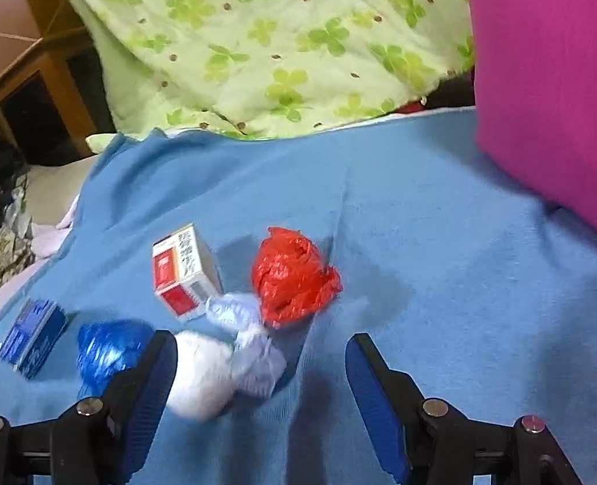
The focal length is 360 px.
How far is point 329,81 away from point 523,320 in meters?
0.631

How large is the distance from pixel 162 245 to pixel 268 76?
535mm

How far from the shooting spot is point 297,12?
2.349 ft

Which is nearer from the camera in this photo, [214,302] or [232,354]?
[232,354]

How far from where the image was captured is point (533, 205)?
28.3 cm

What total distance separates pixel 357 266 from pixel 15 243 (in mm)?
713

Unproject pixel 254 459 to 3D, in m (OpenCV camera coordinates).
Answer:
(-0.023, 0.130, 0.183)

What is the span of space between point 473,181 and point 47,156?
3.728ft

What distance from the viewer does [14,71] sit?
69.9cm

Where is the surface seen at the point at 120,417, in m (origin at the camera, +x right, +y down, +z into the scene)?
(-0.040, 0.041, 0.068)

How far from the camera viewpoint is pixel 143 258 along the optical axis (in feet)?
1.363

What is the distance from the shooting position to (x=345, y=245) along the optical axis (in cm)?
32.5

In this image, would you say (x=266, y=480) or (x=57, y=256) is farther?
(x=57, y=256)

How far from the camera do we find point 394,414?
77mm

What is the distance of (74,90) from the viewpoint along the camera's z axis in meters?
0.796

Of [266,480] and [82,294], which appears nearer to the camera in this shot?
[266,480]

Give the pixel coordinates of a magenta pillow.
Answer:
[592, 55]

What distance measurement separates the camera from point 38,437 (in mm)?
58

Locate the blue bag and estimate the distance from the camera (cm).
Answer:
[113,349], 21.4 cm
